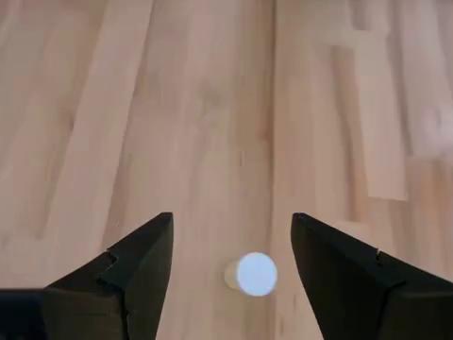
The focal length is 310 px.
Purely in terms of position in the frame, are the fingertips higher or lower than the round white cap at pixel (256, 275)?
higher
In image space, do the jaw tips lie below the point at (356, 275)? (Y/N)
N
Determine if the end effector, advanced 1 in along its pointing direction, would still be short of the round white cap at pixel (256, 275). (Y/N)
Y
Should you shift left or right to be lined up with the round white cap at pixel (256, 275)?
right
